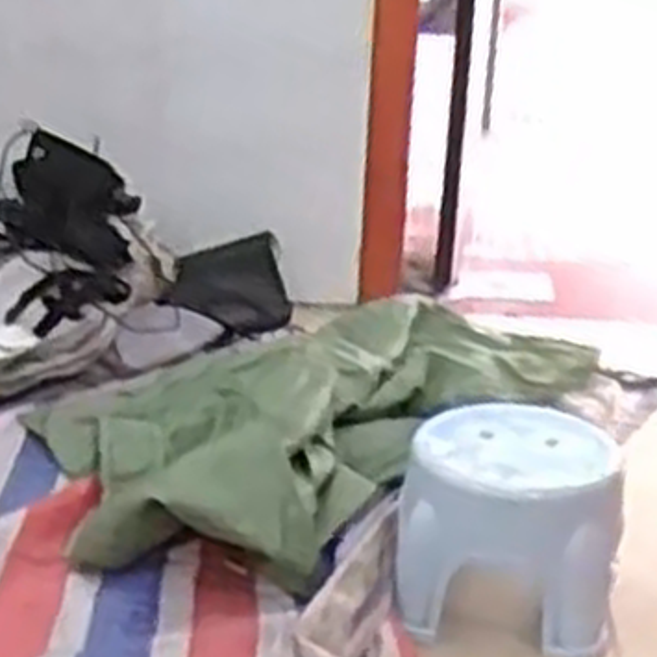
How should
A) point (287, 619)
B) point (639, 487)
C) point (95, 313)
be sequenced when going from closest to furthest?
point (287, 619) → point (639, 487) → point (95, 313)

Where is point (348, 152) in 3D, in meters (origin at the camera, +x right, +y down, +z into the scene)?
(0.037, -0.312, 2.622)

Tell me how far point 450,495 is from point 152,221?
1.160 metres

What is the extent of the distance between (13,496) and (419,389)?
1.996 ft

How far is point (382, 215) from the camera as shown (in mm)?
2666

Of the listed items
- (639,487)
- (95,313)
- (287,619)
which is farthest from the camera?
(95,313)

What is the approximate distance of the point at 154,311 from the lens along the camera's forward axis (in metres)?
2.375

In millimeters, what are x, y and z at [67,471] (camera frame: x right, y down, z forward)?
(-361, 198, 2012)

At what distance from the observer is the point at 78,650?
5.302 feet

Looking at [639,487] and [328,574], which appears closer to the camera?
[328,574]

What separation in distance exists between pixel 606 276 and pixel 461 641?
1.418 meters

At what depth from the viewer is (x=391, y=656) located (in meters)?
1.556

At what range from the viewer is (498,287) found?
9.247 feet

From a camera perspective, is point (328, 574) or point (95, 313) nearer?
point (328, 574)

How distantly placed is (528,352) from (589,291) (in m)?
0.524

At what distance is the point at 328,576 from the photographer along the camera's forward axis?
1.674 metres

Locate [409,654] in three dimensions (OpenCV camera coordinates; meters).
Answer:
(0.089, 0.357, 1.574)

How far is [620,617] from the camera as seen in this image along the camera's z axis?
1.705 meters

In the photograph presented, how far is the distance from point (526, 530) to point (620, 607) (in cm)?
20.0

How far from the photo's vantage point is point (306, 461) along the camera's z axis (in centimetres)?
188.9

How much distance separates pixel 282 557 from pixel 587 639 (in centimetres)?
36.1

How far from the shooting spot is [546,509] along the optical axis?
1615 millimetres
